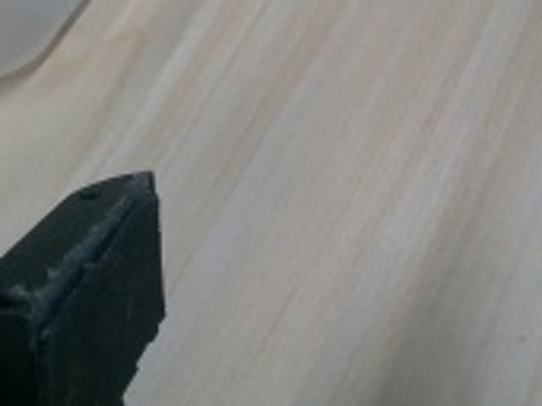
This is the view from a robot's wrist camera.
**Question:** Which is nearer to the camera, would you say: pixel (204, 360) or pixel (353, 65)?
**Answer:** Pixel (204, 360)

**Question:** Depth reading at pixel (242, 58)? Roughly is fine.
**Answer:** 194 millimeters

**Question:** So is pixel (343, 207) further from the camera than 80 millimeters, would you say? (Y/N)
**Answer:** Y

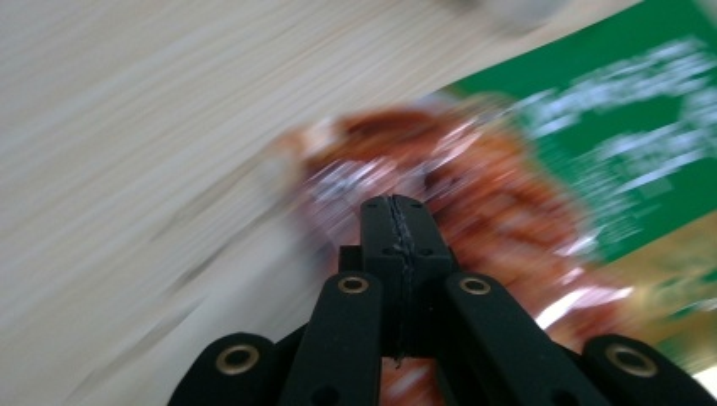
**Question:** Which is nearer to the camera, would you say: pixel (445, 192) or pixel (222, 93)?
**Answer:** Pixel (445, 192)

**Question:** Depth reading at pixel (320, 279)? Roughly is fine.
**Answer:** 143 millimeters

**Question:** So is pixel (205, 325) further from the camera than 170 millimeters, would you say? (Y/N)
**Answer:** N

